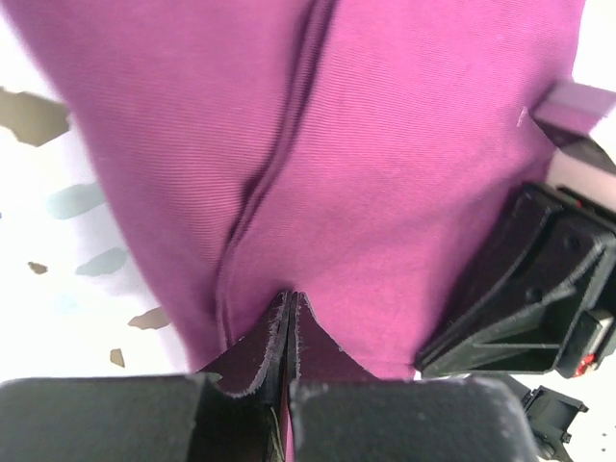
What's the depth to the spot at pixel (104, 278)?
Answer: about 0.134 metres
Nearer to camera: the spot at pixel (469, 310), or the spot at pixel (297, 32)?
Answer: the spot at pixel (297, 32)
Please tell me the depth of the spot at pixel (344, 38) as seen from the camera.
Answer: about 0.120 metres
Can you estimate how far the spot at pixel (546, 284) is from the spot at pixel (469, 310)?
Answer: about 0.042 metres
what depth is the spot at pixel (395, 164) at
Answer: about 0.149 metres
